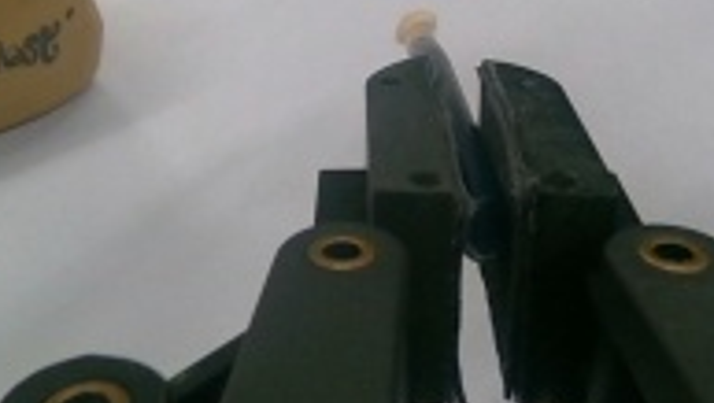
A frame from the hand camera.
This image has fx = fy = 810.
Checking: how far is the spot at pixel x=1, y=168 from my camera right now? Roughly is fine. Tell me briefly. The spot at pixel x=1, y=168 lies at roughly 0.25 meters from the camera.
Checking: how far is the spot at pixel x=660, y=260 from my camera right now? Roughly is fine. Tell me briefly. The spot at pixel x=660, y=260 lies at roughly 0.07 meters from the camera.
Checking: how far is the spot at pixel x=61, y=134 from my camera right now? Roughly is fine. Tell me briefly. The spot at pixel x=61, y=134 lies at roughly 0.26 meters from the camera.
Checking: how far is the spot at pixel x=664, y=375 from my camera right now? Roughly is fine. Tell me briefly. The spot at pixel x=664, y=375 lies at roughly 0.06 meters from the camera.
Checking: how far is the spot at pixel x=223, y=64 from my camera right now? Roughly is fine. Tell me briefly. The spot at pixel x=223, y=64 lies at roughly 0.31 meters from the camera.
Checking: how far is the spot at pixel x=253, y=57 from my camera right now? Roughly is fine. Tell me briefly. The spot at pixel x=253, y=57 lies at roughly 0.31 meters from the camera.
